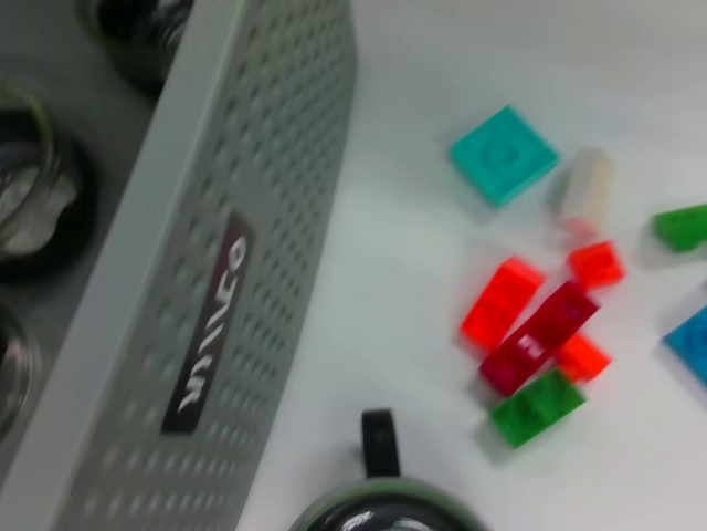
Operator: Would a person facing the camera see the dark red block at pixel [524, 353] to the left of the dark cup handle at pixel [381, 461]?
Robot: yes
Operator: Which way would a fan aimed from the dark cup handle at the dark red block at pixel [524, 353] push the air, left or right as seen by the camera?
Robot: right
